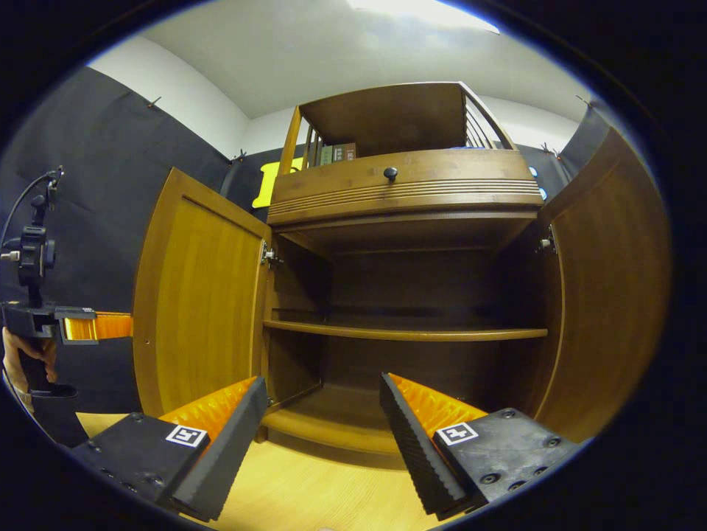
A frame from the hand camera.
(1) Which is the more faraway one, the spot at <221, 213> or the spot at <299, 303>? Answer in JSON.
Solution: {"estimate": "spot at <299, 303>"}
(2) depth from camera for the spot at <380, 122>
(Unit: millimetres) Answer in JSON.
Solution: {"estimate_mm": 722}
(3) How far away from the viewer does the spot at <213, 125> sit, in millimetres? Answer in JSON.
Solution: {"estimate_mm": 1433}
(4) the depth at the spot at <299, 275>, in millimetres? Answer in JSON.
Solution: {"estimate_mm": 628}
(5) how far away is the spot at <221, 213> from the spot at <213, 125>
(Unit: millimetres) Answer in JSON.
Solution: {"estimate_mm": 1943}
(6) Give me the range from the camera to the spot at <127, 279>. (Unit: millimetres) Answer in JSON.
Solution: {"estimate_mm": 541}
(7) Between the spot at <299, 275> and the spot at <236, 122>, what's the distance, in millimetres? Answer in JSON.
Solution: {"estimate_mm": 2199}
